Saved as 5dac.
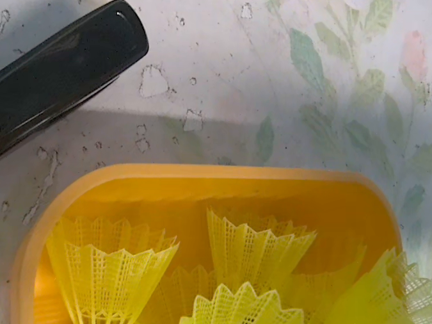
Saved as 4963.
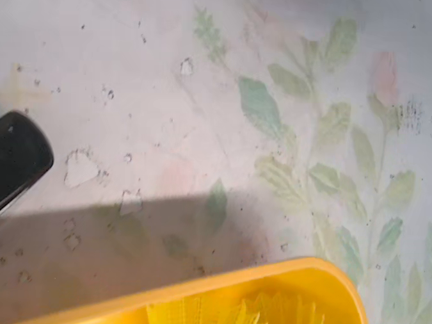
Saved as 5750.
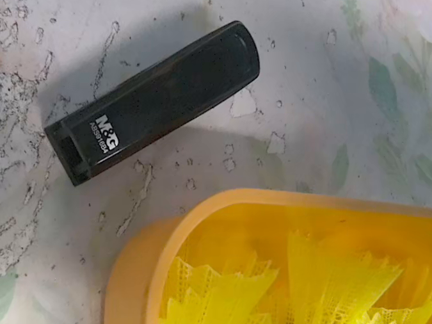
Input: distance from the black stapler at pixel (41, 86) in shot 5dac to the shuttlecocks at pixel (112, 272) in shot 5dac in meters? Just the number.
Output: 0.082
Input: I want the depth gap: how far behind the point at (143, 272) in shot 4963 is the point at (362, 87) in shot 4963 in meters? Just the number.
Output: 0.158
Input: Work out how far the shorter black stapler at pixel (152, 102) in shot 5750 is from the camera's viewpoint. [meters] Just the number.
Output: 0.188
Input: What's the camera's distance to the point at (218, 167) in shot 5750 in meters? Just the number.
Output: 0.257
